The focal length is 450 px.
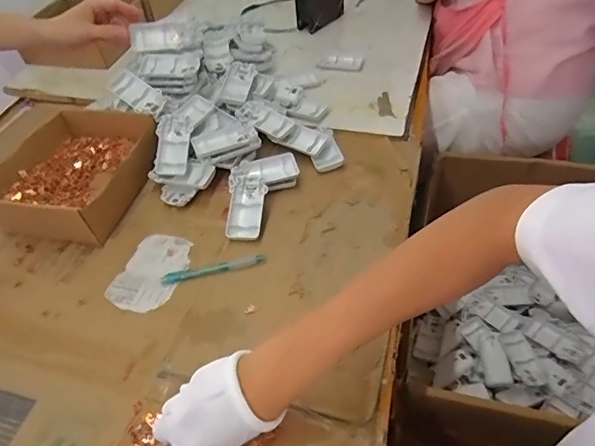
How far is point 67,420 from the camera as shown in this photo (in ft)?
1.510

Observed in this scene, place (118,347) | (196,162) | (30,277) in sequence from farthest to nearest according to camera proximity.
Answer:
(196,162)
(30,277)
(118,347)

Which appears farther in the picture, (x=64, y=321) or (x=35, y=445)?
(x=64, y=321)

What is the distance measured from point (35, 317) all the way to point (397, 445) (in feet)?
1.900

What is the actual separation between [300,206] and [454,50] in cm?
46.9

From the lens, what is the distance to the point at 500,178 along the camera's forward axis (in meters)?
0.805

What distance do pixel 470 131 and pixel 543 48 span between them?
20.6 cm

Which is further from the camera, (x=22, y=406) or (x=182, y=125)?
(x=182, y=125)

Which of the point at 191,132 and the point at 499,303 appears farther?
the point at 499,303

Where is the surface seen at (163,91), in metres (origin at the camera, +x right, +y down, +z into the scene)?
(-0.214, -0.209, 0.729)

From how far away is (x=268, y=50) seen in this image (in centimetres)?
86.8

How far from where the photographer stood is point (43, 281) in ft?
1.893

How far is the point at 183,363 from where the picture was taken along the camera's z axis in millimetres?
494

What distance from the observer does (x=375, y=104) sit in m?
0.766

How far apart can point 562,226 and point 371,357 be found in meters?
0.247

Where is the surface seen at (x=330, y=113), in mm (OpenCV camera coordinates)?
(56, -183, 755)

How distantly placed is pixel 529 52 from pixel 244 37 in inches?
21.61

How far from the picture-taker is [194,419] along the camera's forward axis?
1.224 ft

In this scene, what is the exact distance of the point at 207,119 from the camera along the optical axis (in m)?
0.695

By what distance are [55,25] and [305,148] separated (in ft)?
1.424

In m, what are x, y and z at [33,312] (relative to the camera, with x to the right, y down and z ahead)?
(-0.314, 0.106, 0.547)

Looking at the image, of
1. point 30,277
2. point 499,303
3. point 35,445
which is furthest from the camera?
point 499,303

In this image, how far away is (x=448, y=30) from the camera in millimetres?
859
